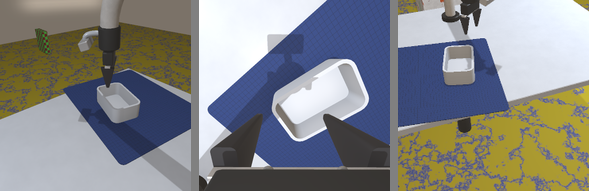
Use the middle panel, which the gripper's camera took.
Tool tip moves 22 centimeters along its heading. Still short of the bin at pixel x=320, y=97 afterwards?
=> No
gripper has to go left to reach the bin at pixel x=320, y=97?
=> No
